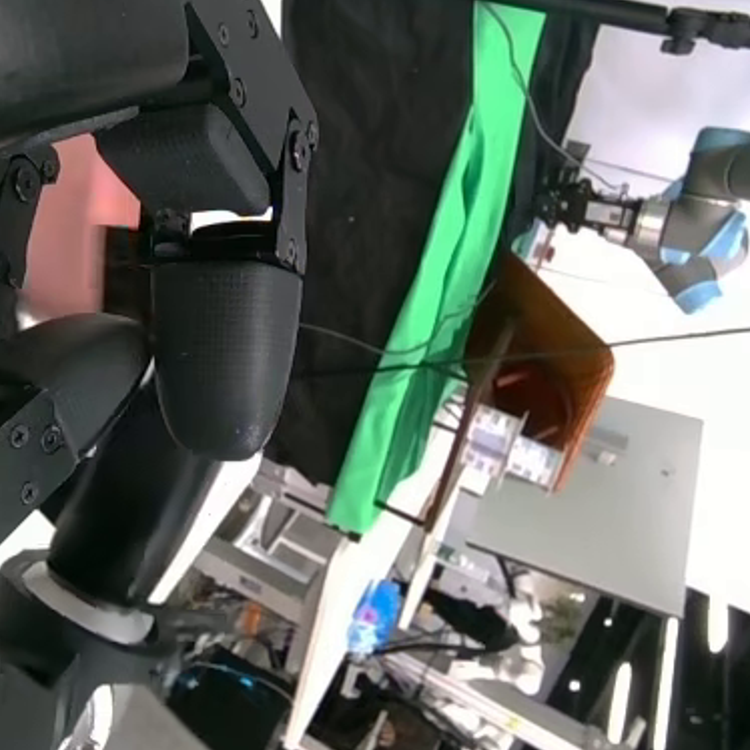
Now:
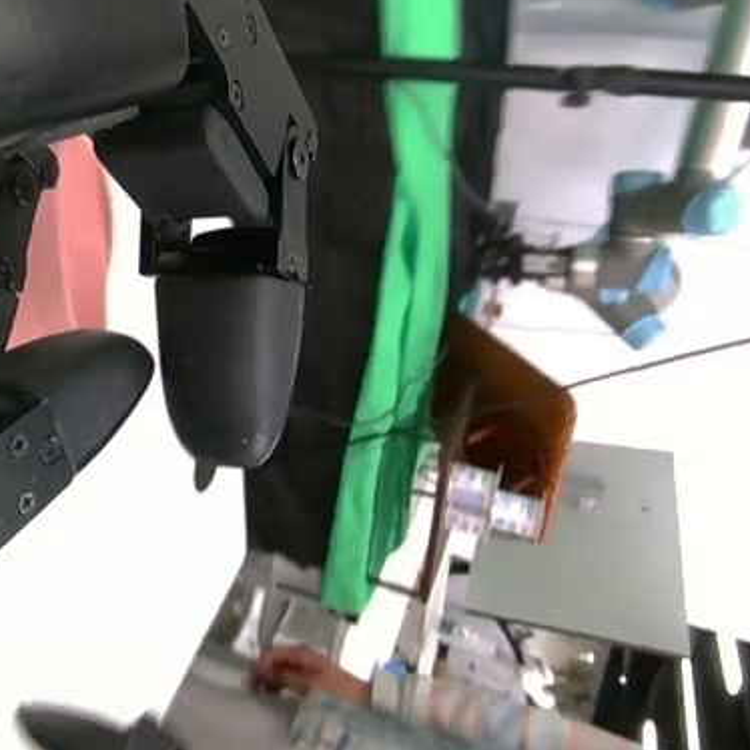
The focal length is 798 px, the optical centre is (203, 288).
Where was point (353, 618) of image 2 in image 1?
[356, 537]
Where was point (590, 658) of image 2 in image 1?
[580, 598]
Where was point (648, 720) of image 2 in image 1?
[625, 663]
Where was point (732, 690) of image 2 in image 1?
[714, 649]
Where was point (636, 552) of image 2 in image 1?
[648, 513]
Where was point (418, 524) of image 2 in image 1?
[433, 456]
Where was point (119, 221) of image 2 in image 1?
hidden
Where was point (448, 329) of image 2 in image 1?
[496, 268]
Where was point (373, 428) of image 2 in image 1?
[404, 358]
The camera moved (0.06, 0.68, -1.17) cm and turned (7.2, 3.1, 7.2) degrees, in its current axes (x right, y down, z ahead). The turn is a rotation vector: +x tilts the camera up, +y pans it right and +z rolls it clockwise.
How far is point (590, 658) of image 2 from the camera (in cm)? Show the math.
In image 1: (580, 598)
Lens distortion: small
With the camera's turn undone = (580, 598) rotated by (-7.2, -3.1, -7.2) degrees = (590, 660)
Shift in y = 660 − 658 = 2 px, too small to triangulate
Depth by eye ≈ 424.8 cm
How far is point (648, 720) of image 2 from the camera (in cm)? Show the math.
In image 1: (625, 663)
Lens distortion: small
With the camera's turn undone = (625, 663) rotated by (-7.2, -3.1, -7.2) degrees = (648, 723)
Shift in y = 723 − 720 = 3 px, too small to triangulate
Depth by eye ≈ 397.9 cm
